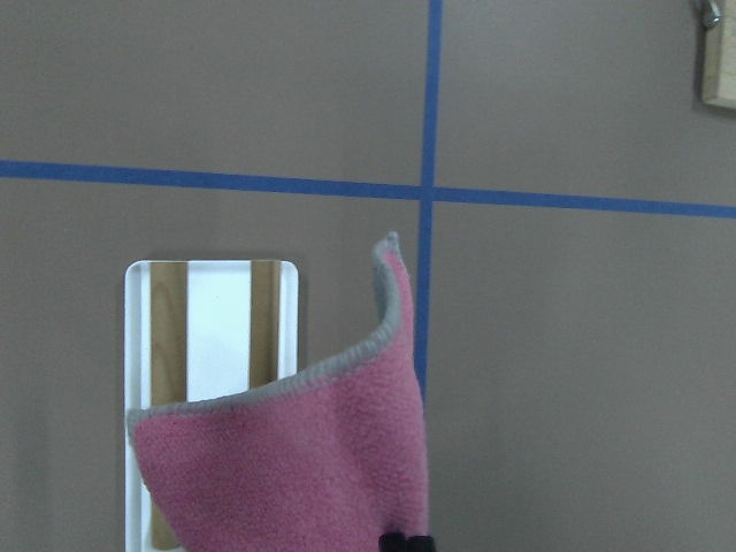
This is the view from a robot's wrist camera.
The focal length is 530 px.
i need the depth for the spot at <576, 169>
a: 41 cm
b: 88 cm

a: 41 cm

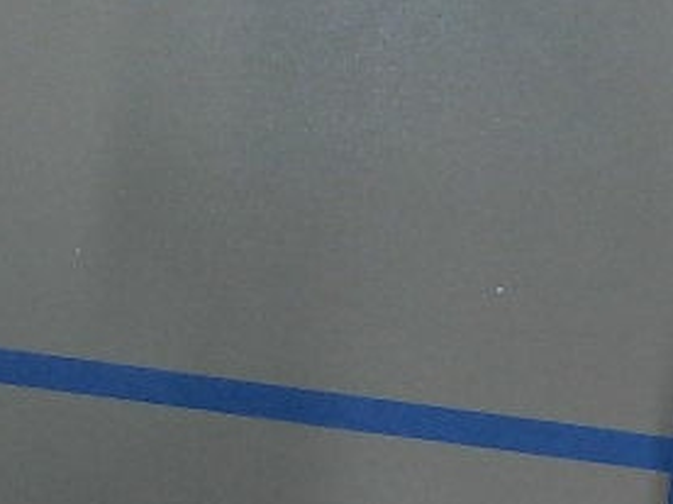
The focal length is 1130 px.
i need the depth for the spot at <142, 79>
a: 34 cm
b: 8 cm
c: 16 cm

a: 34 cm

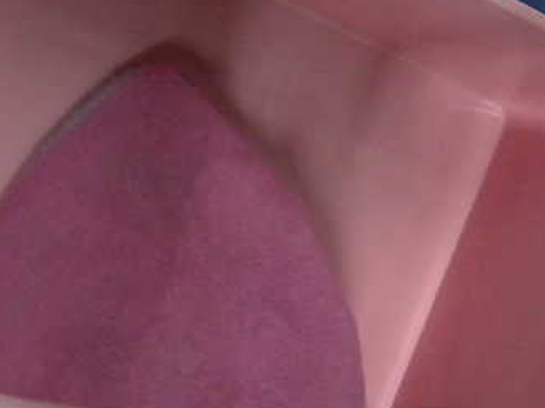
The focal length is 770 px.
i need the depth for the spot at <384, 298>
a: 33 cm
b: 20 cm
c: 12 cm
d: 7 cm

a: 33 cm

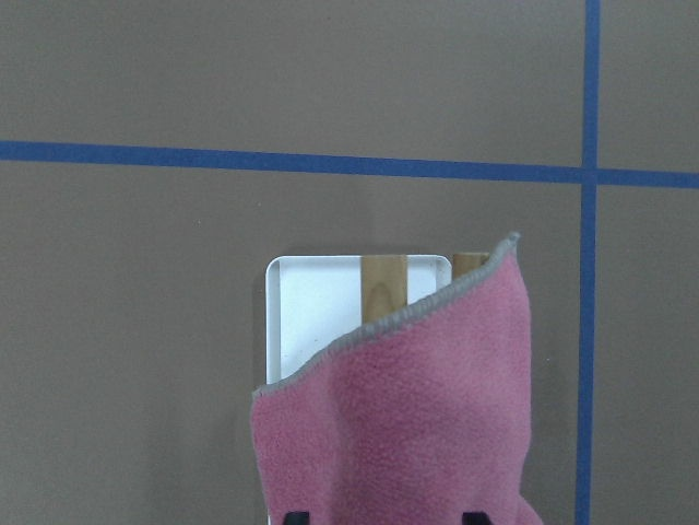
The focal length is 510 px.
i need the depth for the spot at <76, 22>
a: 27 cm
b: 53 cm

a: 27 cm

